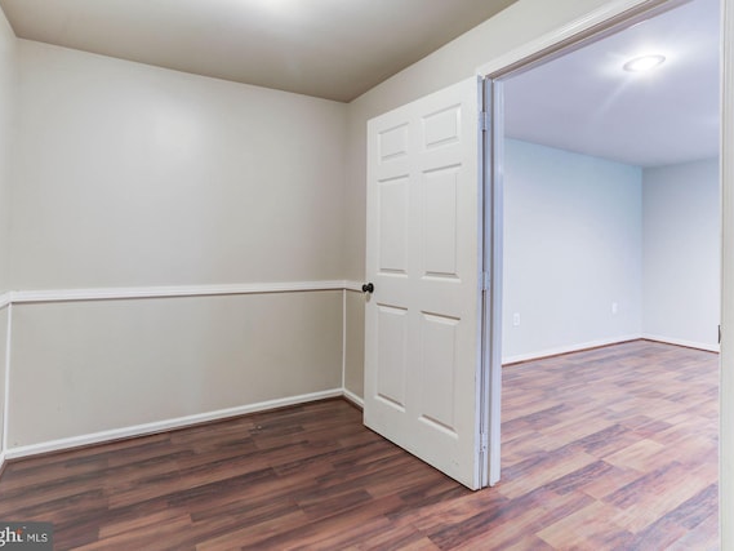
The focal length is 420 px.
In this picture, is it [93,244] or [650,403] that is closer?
[93,244]

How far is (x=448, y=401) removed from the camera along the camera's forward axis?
7.10 ft

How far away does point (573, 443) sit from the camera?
101 inches

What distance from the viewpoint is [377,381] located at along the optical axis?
2.67 m

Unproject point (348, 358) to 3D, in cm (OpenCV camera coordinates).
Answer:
(-14, 64, 331)

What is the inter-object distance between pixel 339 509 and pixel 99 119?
2.50 m

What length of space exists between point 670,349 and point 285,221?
490 cm

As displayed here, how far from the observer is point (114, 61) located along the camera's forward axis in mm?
2538

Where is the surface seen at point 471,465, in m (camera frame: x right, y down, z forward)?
(0.50, 0.91, 2.02)

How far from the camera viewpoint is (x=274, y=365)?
3.09m

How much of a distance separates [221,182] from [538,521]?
103 inches

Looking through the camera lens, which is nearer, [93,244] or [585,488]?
[585,488]

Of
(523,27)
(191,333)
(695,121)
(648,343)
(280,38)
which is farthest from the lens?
(648,343)

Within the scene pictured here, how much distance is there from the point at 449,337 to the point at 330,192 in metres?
1.64

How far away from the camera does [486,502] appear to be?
193cm

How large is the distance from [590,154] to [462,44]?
3.44 m

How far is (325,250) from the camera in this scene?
3.29 metres

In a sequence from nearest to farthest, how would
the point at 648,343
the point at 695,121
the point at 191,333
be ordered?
the point at 191,333
the point at 695,121
the point at 648,343

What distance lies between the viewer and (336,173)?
130 inches

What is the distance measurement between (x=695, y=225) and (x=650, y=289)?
957 millimetres

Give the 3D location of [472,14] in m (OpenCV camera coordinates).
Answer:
(0.50, -1.24, 2.00)

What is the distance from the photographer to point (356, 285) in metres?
3.20
